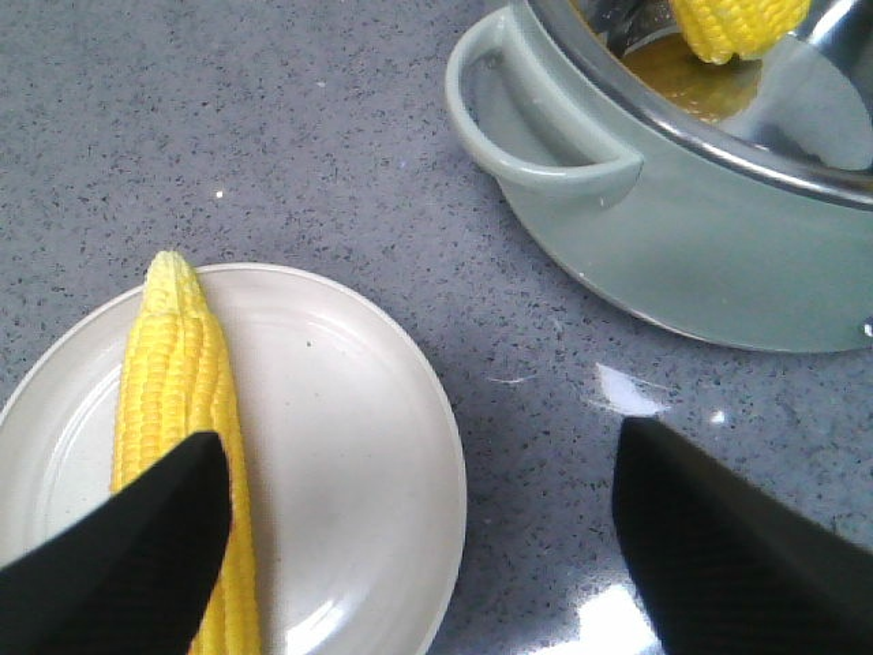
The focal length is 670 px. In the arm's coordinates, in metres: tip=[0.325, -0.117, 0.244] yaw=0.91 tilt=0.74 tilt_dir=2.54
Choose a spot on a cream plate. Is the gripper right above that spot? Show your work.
Cream plate: at (356, 460)
Going straight down, the gripper lands at: (438, 514)
Offset right in the picture ≈ -0.034 m
Offset up in the picture ≈ 0.021 m
Picture right, in the arm's axes = (cos(yaw), sin(yaw)) = (cos(0.91), sin(0.91)) = (0.614, 0.790)
Picture up, in the arm's axes = (-sin(yaw), cos(yaw)) = (-0.790, 0.614)
Move = offset right * picture right + offset up * picture up = -0.034 * (0.614, 0.790) + 0.021 * (-0.790, 0.614) = (-0.037, -0.014) m
New position = tip + move = (0.325, -0.117) + (-0.037, -0.014) = (0.288, -0.131) m
Distance to move = sqrt((-0.037)^2 + (-0.014)^2) = 0.040 m
Lined up (within 0.02 m)? 0.040 >= 0.02, so no
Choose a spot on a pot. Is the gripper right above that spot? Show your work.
Pot: at (723, 228)
Going straight down, the gripper lands at: (438, 514)
Offset right in the picture ≈ 0.089 m
Offset up in the picture ≈ 0.079 m
Picture right, in the arm's axes = (cos(yaw), sin(yaw)) = (cos(0.91), sin(0.91)) = (0.614, 0.790)
Picture up, in the arm's axes = (-sin(yaw), cos(yaw)) = (-0.790, 0.614)
Move = offset right * picture right + offset up * picture up = 0.089 * (0.614, 0.790) + 0.079 * (-0.790, 0.614) = (-0.008, 0.119) m
New position = tip + move = (0.325, -0.117) + (-0.008, 0.119) = (0.317, 0.002) m
Distance to move = sqrt((-0.008)^2 + 0.119^2) = 0.119 m
Lined up (within 0.02 m)? 0.119 >= 0.02, so no
